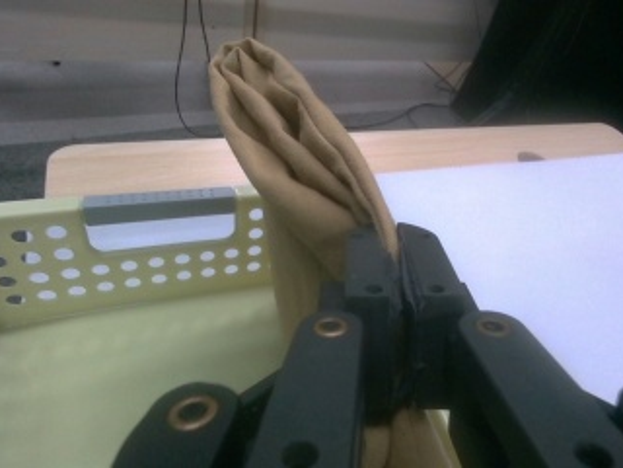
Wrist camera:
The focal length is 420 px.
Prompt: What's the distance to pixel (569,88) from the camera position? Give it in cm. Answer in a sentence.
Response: Pixel (569,88) is at a depth of 132.4 centimeters.

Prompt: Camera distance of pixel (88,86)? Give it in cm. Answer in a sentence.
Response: Seen from the camera, pixel (88,86) lies at a depth of 152.7 centimeters.

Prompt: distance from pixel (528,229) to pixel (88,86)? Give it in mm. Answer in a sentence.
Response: Going straight from pixel (528,229) to pixel (88,86) covers 1577 millimeters.

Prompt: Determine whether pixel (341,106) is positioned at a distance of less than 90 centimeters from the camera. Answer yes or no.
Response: no

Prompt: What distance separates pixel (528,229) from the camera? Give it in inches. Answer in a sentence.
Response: In this image, the depth of pixel (528,229) is roughly 16.0 inches.

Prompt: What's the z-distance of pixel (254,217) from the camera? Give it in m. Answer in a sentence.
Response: The range from the camera to pixel (254,217) is 0.264 meters.

